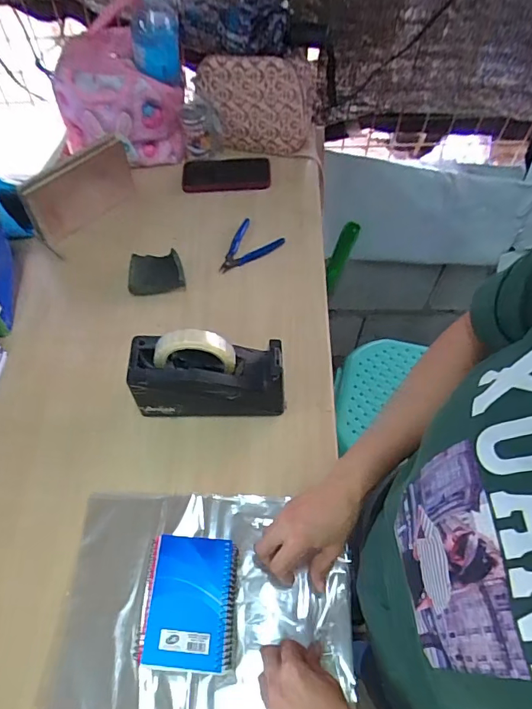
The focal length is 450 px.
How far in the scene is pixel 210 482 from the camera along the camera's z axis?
2.147 ft

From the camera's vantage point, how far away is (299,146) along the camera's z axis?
106.4cm

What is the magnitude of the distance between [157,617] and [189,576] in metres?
0.053

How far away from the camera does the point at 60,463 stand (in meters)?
0.634

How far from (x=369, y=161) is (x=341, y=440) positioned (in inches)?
28.58

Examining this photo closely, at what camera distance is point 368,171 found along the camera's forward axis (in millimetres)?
1273

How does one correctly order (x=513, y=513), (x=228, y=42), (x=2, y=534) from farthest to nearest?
(x=228, y=42), (x=2, y=534), (x=513, y=513)

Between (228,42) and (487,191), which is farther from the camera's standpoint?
(487,191)

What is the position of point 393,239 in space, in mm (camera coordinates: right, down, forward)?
(324, -279, 1310)

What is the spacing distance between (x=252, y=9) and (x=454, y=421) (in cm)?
94.5

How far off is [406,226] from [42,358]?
3.194 ft

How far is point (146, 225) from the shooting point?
3.067ft

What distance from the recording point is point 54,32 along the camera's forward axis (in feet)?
3.207

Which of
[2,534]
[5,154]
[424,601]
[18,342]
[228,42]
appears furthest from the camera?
[5,154]

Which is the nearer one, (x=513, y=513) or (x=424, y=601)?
(x=513, y=513)

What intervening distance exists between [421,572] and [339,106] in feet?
3.726

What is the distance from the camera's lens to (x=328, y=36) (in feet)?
3.255

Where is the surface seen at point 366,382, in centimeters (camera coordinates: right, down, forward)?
(21.7, 7.9, 103.9)

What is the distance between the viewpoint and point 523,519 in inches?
8.59

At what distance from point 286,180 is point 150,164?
29.1 cm

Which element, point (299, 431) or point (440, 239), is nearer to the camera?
point (299, 431)

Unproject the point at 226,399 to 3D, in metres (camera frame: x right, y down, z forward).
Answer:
(-0.058, 0.069, 0.612)

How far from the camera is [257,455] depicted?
0.660 meters
